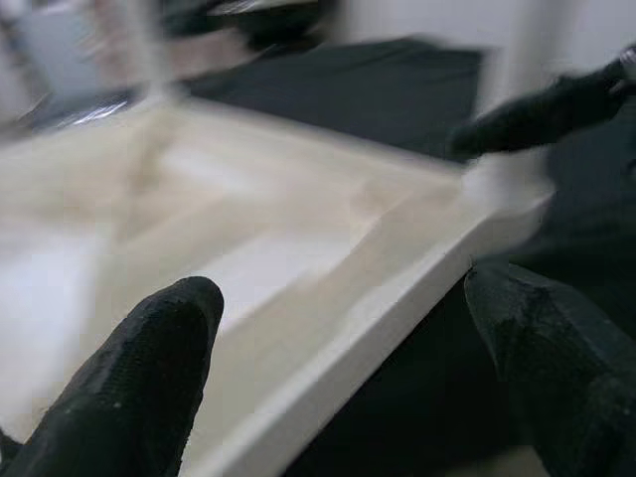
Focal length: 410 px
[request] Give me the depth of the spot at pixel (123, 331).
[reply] 73 millimeters
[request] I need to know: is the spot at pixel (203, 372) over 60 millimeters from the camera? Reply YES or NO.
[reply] YES
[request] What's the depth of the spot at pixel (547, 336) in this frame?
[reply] 72 millimeters
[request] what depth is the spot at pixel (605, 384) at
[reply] 60 millimeters
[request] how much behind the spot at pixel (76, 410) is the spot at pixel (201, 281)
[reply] 40 millimeters
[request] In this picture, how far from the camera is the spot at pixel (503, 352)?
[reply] 83 millimeters
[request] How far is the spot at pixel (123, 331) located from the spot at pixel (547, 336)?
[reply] 74 millimeters
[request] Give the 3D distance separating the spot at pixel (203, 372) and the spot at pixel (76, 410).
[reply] 32 millimeters
